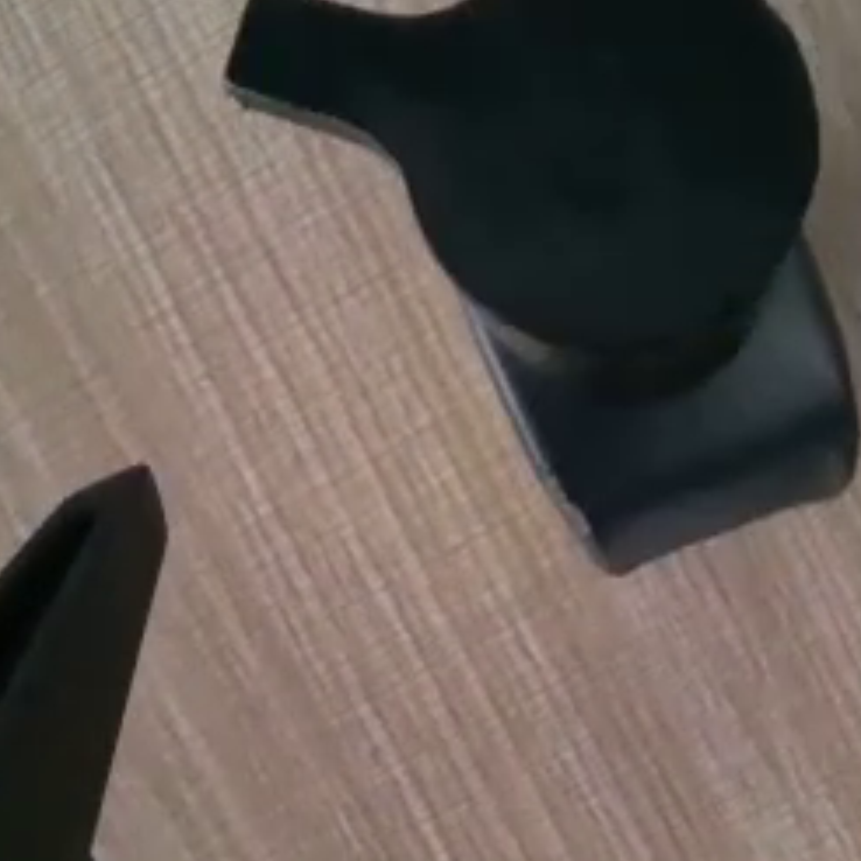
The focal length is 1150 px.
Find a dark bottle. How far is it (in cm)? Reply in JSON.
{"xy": [638, 232], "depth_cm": 8.5}
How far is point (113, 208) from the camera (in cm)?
23.4
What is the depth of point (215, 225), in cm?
23.2
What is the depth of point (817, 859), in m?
0.22
